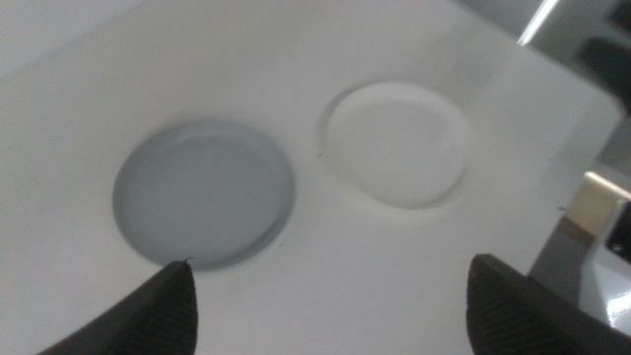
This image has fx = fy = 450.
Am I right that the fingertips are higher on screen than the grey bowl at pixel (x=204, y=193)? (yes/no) no
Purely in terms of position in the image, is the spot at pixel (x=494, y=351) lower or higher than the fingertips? lower
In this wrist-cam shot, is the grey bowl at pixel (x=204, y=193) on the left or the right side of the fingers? left
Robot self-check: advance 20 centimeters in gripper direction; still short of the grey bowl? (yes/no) yes
